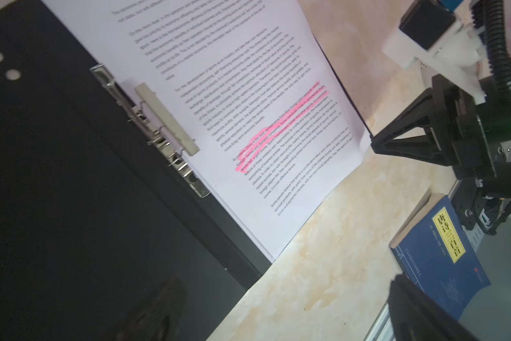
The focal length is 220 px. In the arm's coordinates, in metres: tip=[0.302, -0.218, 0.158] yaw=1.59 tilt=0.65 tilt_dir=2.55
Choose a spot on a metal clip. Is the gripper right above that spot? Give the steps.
Metal clip: pixel (152, 127)
Where the gripper would land: (227, 222)
Offset right in the picture ~ -0.070 m
Offset up in the picture ~ 0.088 m
Picture right, in the arm's axes = (cos(yaw), sin(yaw)) = (cos(1.59), sin(1.59)) = (-0.019, 1.000)
Picture up, in the arm's axes = (-sin(yaw), cos(yaw)) = (-1.000, -0.019)
Move = offset right * picture right + offset up * picture up = -0.070 * (-0.019, 1.000) + 0.088 * (-1.000, -0.019) = (-0.087, -0.072) m
Goal = tip + move = (0.302, -0.218) + (-0.087, -0.072) = (0.215, -0.290) m
Distance to move = sqrt((-0.087)**2 + (-0.072)**2) = 0.113 m
Lined up (within 0.02 m)? 0.113 >= 0.02, so no
